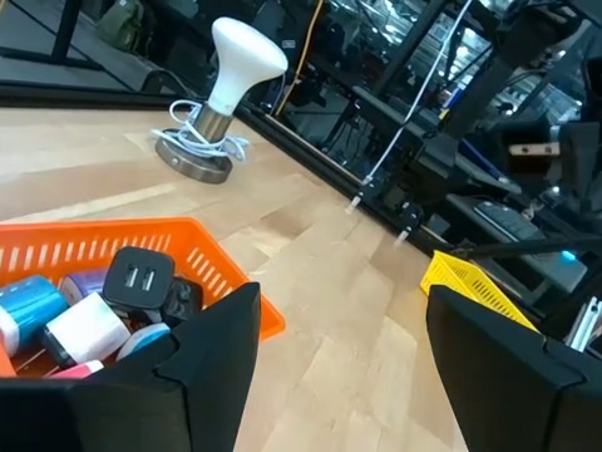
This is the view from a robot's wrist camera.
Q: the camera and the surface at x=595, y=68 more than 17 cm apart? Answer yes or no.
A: yes
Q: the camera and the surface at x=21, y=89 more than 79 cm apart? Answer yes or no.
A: no
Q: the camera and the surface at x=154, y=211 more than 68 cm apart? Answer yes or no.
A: no
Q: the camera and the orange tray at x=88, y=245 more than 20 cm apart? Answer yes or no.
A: yes
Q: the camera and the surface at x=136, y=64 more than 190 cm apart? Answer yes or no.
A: yes
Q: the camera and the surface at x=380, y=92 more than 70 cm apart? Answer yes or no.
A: yes
